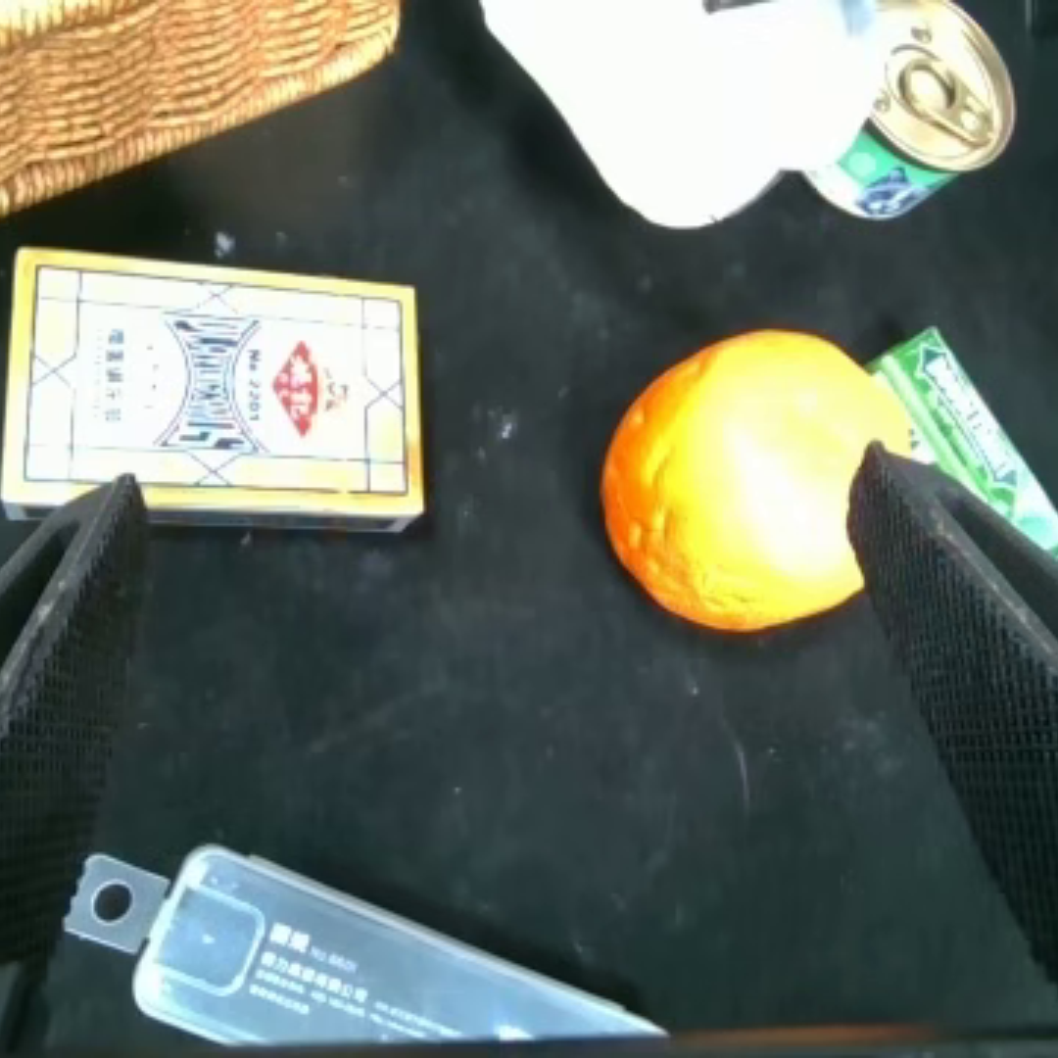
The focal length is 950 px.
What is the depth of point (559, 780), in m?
0.241
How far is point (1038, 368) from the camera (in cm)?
32.3
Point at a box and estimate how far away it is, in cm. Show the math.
Position in the image: (210, 380)
Edge pixels: (8, 381), (419, 401)
Size in pixels = sqrt((419 - 8)^2 + (401 - 381)^2) = 411 px
Physical size ≈ 9.5 cm
Depth = focal length * physical size / size in pixels = 950 * 9.5 / 411 = 22.0 cm
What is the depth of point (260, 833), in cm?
21.9
